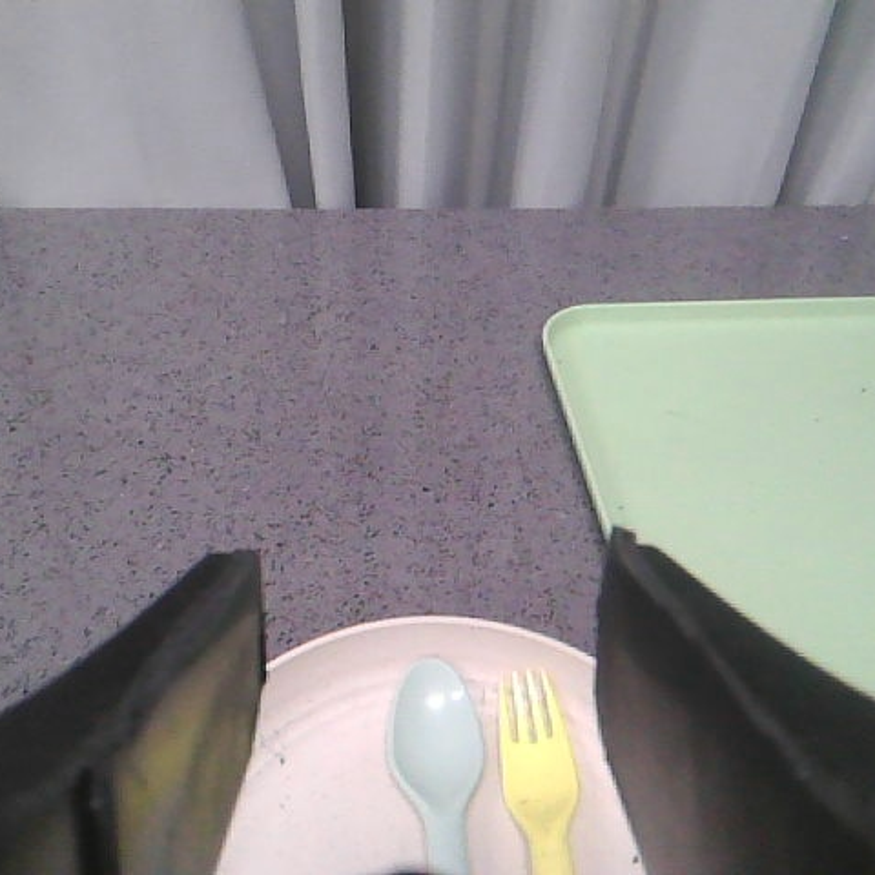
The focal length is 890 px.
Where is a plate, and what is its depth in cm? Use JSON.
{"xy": [321, 810], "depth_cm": 30.6}
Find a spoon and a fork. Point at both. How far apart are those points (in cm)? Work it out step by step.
Spoon: pixel (434, 728), depth ≈ 31.7 cm
Fork: pixel (540, 775), depth ≈ 31.0 cm
Difference in the image plane ≈ 3.9 cm
Depth difference = 31.7 − 31.0 = 0.7 cm
Straight-line distance = √(difference in the image plane² + depth difference²) = √(3.9² + 0.7²) = 4.0 cm
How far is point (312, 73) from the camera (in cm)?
56.1
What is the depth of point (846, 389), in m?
0.479
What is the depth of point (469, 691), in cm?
33.1
